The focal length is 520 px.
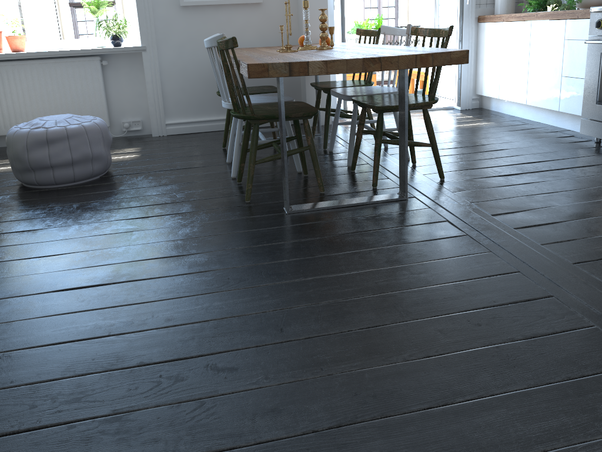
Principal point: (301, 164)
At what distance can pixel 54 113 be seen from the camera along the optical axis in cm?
433

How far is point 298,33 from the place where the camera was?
4.57 meters

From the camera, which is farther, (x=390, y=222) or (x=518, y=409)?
(x=390, y=222)

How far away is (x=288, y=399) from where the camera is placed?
4.03 ft

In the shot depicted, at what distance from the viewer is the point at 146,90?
4521 millimetres

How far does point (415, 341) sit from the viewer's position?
1430 mm

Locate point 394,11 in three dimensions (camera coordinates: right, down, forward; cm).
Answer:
(240, -393, 1333)

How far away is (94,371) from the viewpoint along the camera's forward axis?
1.37 meters

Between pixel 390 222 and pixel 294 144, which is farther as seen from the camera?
pixel 294 144

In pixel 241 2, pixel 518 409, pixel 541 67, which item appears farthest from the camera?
pixel 241 2

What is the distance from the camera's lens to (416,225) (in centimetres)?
225

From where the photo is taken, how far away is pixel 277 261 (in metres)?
1.97

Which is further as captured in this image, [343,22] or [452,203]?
[343,22]

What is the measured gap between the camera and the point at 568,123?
3.95 metres

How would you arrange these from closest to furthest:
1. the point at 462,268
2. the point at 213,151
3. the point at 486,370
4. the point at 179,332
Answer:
1. the point at 486,370
2. the point at 179,332
3. the point at 462,268
4. the point at 213,151

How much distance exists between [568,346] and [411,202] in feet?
3.99

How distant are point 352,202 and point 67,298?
4.37 ft

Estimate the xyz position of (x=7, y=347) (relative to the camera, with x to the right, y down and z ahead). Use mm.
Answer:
(-849, 529, 1496)

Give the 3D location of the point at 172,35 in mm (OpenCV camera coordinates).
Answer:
(-1080, -1085, 4352)

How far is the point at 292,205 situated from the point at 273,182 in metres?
0.43

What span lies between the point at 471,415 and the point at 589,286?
0.77 m

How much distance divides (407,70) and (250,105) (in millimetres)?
777

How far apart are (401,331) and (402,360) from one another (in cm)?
13
